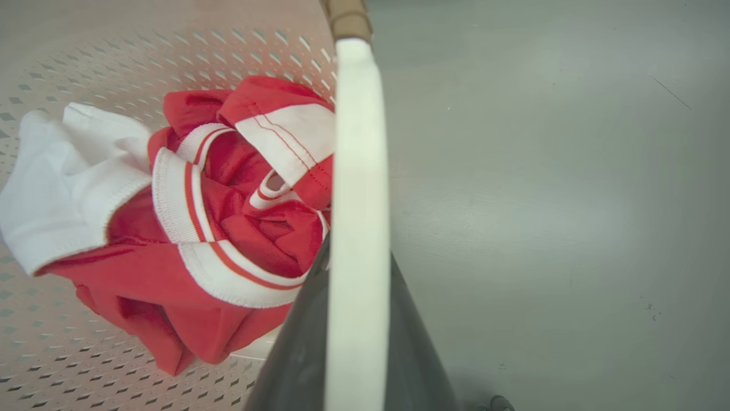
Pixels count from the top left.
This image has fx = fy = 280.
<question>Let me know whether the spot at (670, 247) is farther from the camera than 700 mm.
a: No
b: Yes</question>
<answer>a</answer>
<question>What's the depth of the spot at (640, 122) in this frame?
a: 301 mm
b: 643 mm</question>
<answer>a</answer>
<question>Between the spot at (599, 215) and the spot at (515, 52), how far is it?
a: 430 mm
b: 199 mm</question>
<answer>b</answer>
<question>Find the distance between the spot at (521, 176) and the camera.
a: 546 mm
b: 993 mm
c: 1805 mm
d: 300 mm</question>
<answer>d</answer>
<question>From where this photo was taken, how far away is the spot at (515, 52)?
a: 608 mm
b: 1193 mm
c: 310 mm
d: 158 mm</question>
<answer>c</answer>
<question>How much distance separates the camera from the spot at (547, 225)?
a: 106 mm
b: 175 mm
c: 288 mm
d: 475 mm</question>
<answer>c</answer>
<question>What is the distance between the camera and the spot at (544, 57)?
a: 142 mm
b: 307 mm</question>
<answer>b</answer>
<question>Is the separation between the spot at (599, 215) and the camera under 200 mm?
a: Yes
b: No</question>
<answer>b</answer>
